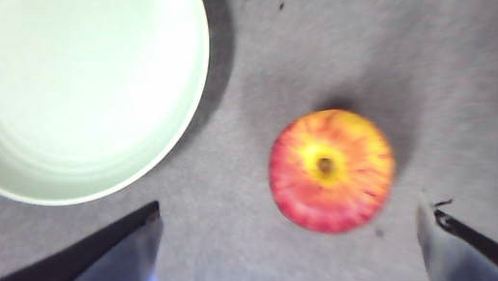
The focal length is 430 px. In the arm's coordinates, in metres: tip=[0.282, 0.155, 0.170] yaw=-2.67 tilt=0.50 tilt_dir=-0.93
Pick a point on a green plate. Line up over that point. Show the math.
Green plate: pixel (93, 24)
Spot straight below the gripper: (308, 200)
Offset right in the image: about -0.156 m
Offset up in the image: about 0.120 m
Image right, in the arm's axes = (cos(yaw), sin(yaw)) = (cos(-2.67), sin(-2.67)) = (-0.891, -0.454)
Image up, in the arm's axes = (-sin(yaw), cos(yaw)) = (0.454, -0.891)
Move = offset right * image right + offset up * image up = -0.156 * (-0.891, -0.454) + 0.120 * (0.454, -0.891) = (0.193, -0.036) m
New position = tip + move = (0.282, 0.155) + (0.193, -0.036) = (0.475, 0.119) m
Distance to move = sqrt(0.193^2 + (-0.036)^2) = 0.196 m
Lined up to begin with (within 0.02 m)? 0.196 >= 0.02, so no
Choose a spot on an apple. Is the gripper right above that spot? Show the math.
Apple: pixel (331, 159)
Spot straight below the gripper: (308, 200)
Offset right in the image: about 0.013 m
Offset up in the image: about 0.023 m
Image right, in the arm's axes = (cos(yaw), sin(yaw)) = (cos(-2.67), sin(-2.67)) = (-0.891, -0.454)
Image up, in the arm's axes = (-sin(yaw), cos(yaw)) = (0.454, -0.891)
Move = offset right * image right + offset up * image up = 0.013 * (-0.891, -0.454) + 0.023 * (0.454, -0.891) = (-0.001, -0.026) m
New position = tip + move = (0.282, 0.155) + (-0.001, -0.026) = (0.281, 0.129) m
Distance to move = sqrt((-0.001)^2 + (-0.026)^2) = 0.026 m
Lined up (within 0.02 m)? 0.026 >= 0.02, so no
